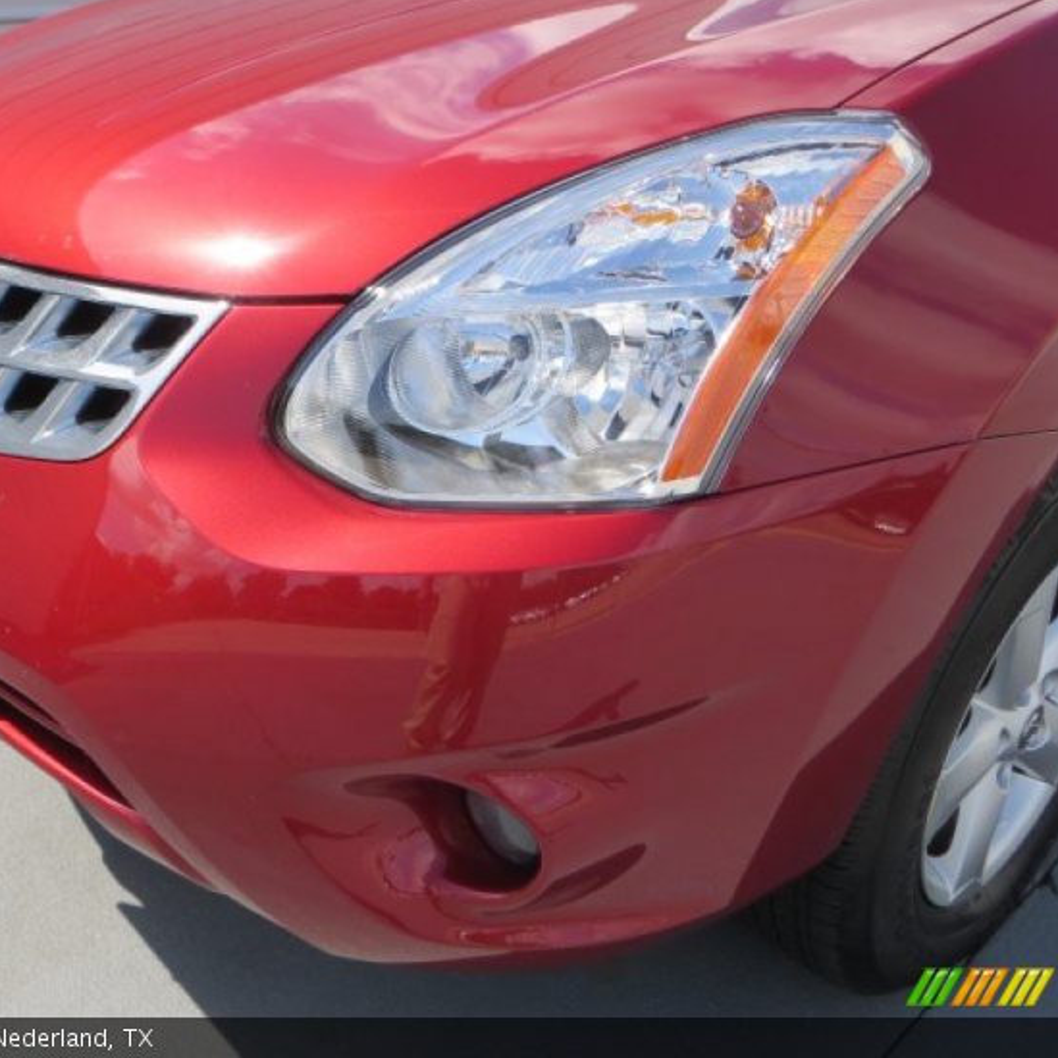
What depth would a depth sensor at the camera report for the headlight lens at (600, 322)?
Around 182 centimetres.

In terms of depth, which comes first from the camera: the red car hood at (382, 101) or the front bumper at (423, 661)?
The front bumper.

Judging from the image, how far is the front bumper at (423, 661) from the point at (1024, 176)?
Around 74 centimetres.

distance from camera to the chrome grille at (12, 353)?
Around 198 centimetres.

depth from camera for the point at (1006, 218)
Around 187 centimetres.

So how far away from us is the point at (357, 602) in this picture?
Around 176 centimetres.

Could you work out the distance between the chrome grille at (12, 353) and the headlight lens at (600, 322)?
Around 59 centimetres.

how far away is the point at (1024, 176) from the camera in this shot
Around 189 centimetres.

